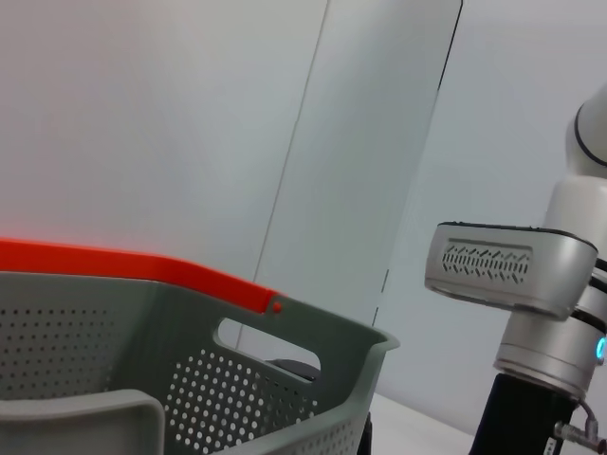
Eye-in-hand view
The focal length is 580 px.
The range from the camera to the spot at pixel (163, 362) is 535 mm.
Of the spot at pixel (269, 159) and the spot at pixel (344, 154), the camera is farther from the spot at pixel (344, 154).
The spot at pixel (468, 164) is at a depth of 965 mm.
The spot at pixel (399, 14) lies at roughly 869 mm from the camera.
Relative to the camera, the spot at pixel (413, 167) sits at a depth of 1033 mm.
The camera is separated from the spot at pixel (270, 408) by 494 mm.
